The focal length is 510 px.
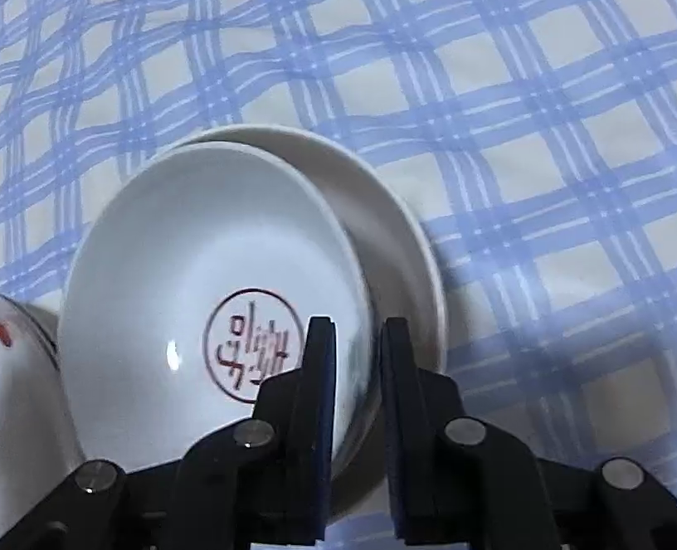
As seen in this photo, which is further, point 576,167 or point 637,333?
point 576,167

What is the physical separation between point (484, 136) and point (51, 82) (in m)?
0.273

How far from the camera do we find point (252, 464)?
0.078 meters

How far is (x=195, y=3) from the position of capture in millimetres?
278

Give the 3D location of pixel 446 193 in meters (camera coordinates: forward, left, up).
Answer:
(0.195, -0.042, 0.031)

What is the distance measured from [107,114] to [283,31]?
11.0cm

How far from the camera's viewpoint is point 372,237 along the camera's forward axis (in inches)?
6.22

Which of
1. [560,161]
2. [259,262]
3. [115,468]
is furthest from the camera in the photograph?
[560,161]

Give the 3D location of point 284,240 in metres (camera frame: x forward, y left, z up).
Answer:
(0.168, 0.018, 0.011)

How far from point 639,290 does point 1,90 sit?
1.348 feet

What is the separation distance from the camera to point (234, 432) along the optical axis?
84 mm

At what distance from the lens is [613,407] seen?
0.160m

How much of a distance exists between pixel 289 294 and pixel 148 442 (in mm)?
75

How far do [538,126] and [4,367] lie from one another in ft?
0.916

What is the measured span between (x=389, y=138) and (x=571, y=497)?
0.166 meters

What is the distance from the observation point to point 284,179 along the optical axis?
0.475 ft

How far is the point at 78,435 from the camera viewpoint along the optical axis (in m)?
0.167

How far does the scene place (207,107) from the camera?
239 millimetres

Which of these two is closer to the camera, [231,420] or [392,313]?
[392,313]

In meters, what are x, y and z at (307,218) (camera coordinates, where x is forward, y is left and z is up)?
(0.156, 0.010, 0.017)

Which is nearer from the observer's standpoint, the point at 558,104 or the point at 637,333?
the point at 637,333

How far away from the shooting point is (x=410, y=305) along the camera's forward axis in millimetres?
154

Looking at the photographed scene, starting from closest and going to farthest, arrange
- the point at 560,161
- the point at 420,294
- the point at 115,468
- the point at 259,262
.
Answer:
the point at 115,468
the point at 420,294
the point at 259,262
the point at 560,161
